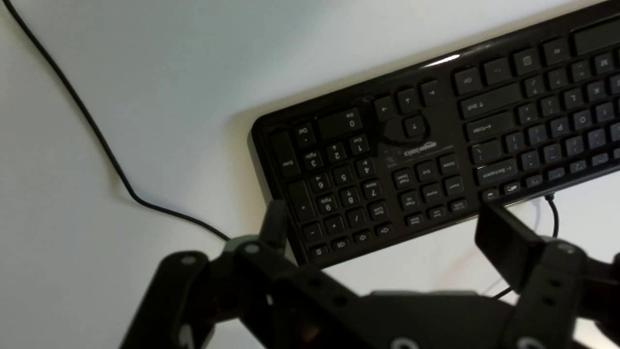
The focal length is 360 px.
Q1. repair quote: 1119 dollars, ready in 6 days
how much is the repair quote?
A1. the repair quote is 1119 dollars.

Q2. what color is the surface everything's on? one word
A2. white

Q3. From this vantage point, how far off is the keyboard @ <343, 174>?
A3. 28.1 centimeters.

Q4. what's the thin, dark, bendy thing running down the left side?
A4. it's a black cable.

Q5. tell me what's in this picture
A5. a black keyboard lies upside down to the camera on a white surface, with a black cable to its left and dark gripper parts along the bottom edge.

